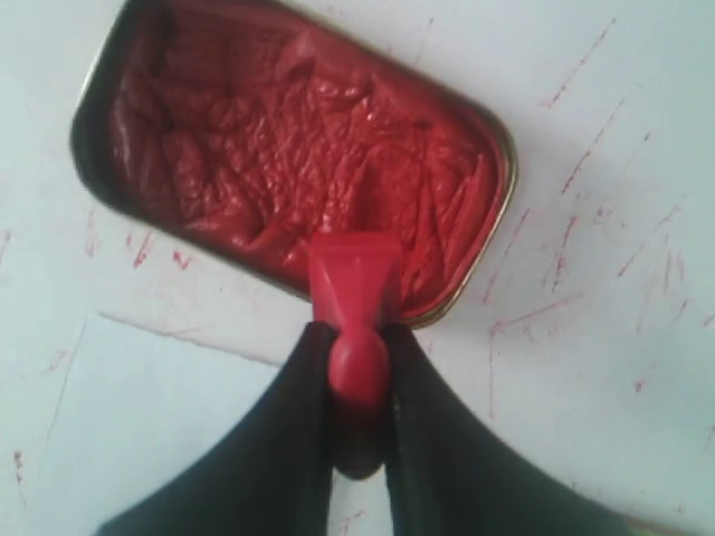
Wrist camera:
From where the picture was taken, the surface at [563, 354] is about 205 millimeters away.
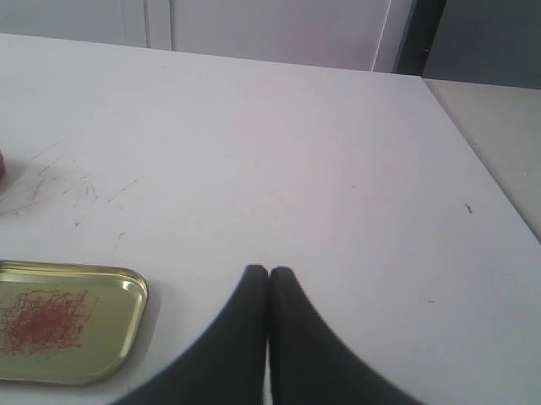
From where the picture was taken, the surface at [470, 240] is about 388 millimeters away.
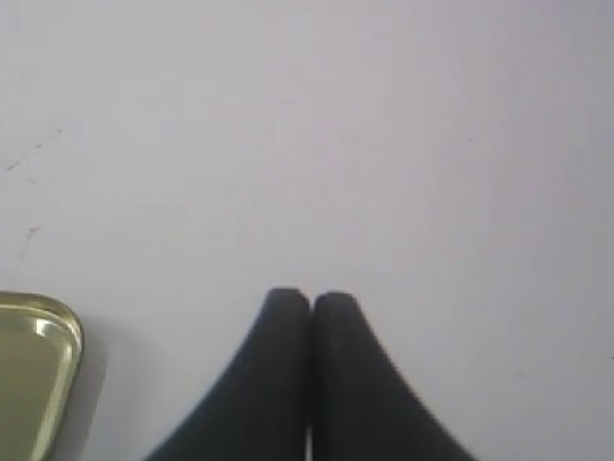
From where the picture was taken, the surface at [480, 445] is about 298 millimeters away.
